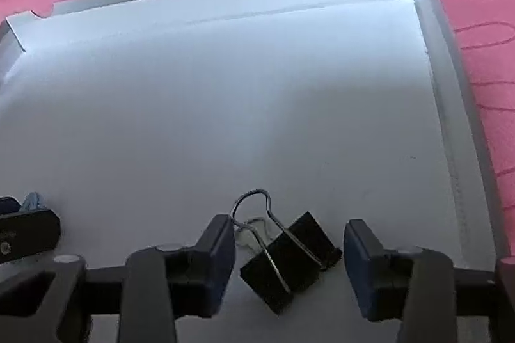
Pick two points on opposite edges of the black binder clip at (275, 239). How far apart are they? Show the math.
Actual size ≈ 3.4 cm
Edges: (239, 273), (307, 212)
Size in pixels = √((307 - 239)² + (273 - 212)²) = 91 px
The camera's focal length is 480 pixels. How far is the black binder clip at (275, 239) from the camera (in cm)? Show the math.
Distance = focal length · actual size / size in pixels = 480 · 3.4 / 91 = 17.9 cm
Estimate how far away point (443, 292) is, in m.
0.08
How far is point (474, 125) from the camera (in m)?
0.17
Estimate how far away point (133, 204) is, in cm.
21.1
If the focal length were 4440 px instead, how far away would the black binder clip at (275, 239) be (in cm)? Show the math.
Distance = focal length · actual size / size in pixels = 4440 · 3.4 / 91 = 165.9 cm
